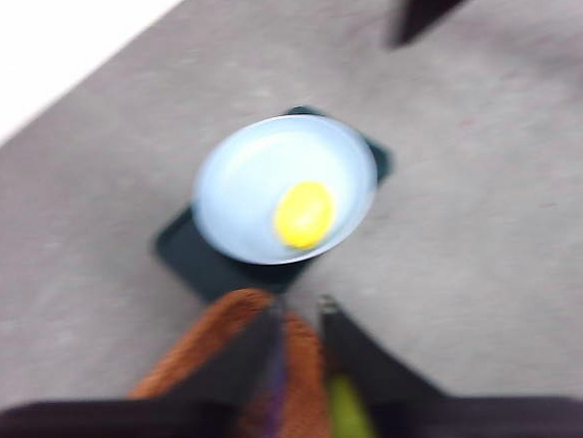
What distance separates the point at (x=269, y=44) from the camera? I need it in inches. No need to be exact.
About 27in.
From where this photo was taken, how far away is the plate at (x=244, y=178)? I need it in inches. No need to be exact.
Approximately 21in.
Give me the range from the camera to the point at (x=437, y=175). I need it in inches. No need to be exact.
20in.
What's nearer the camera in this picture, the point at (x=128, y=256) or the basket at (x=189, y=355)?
Pretty sure it's the basket at (x=189, y=355).
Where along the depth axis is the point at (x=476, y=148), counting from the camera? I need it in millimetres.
I'd say 513mm.
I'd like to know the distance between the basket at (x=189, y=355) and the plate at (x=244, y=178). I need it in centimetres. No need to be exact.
Roughly 22cm in a straight line.
